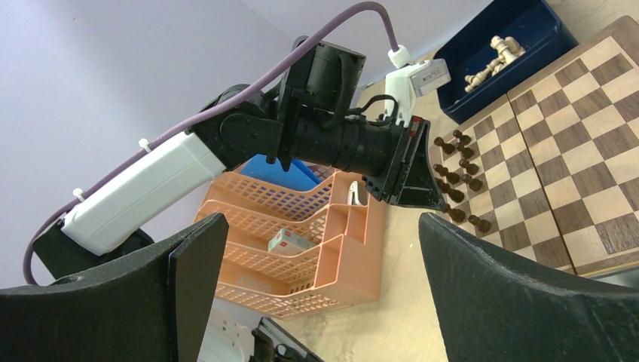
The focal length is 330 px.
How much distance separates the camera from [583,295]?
2.17 inches

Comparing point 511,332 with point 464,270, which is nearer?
point 511,332

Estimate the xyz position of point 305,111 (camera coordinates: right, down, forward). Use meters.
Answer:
(-0.019, -0.071, 0.312)

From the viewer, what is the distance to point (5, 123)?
641 mm

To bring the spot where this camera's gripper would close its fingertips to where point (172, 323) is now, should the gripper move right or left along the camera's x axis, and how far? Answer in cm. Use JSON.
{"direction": "left", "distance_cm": 4.4}

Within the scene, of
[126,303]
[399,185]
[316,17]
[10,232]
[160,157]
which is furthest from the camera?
[316,17]

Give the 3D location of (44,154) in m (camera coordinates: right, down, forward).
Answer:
(-0.577, -0.066, 0.663)

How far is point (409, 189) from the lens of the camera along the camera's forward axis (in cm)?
34.8

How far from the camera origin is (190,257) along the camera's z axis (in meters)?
0.11

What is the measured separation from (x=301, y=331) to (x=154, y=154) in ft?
1.65

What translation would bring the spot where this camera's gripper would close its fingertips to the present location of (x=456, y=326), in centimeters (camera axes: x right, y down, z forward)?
(4.5, 3.2, -4.2)

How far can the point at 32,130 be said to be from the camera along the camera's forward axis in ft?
2.16

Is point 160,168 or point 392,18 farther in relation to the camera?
point 392,18

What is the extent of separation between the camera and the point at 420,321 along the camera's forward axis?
1.445 ft

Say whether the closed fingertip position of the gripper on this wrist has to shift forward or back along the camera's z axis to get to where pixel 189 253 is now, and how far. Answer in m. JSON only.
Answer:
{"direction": "back", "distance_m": 0.042}

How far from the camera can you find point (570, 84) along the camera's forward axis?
0.39 meters

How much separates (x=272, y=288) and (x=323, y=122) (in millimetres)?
554

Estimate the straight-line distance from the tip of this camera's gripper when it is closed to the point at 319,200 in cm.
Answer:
62.0

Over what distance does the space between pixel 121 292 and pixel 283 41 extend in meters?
0.99

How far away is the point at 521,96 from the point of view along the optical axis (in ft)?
1.45

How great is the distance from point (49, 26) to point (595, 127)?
0.98m

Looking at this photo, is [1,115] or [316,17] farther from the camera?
[316,17]

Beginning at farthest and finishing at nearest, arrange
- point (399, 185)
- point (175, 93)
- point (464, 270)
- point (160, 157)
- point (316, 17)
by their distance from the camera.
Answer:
1. point (316, 17)
2. point (175, 93)
3. point (399, 185)
4. point (160, 157)
5. point (464, 270)

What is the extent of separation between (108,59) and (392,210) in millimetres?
712

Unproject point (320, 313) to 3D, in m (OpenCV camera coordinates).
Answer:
(-0.010, 0.251, 0.646)

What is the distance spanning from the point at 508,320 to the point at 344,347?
52.1 cm

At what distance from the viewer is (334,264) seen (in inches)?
22.36
